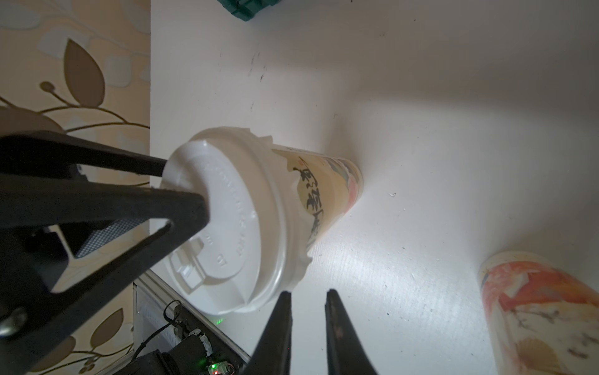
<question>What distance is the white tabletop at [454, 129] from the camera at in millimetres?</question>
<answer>194 millimetres</answer>
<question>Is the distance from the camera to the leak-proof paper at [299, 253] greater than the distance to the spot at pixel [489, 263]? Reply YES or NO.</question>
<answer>NO</answer>
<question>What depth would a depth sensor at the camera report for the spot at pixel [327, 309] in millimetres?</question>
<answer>87 millimetres</answer>
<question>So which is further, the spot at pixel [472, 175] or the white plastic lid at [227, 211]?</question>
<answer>The spot at pixel [472, 175]</answer>
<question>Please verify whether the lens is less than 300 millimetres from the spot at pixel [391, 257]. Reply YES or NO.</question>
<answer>YES</answer>
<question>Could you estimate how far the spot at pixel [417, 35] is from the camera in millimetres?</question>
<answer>202 millimetres</answer>
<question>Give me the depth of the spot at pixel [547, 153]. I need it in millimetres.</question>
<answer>166 millimetres</answer>
